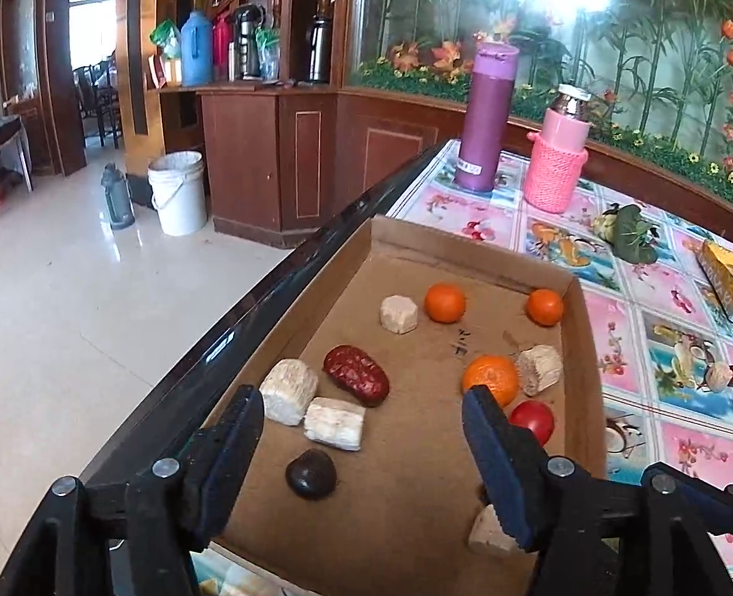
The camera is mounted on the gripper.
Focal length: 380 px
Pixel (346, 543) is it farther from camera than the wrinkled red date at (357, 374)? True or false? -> false
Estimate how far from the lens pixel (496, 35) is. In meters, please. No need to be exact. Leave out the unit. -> 1.06
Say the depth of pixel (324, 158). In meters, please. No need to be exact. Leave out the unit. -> 1.51
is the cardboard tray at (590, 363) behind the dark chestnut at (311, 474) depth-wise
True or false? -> true
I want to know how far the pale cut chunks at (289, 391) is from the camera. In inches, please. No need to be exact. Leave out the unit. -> 8
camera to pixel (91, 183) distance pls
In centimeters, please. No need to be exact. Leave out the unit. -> 232
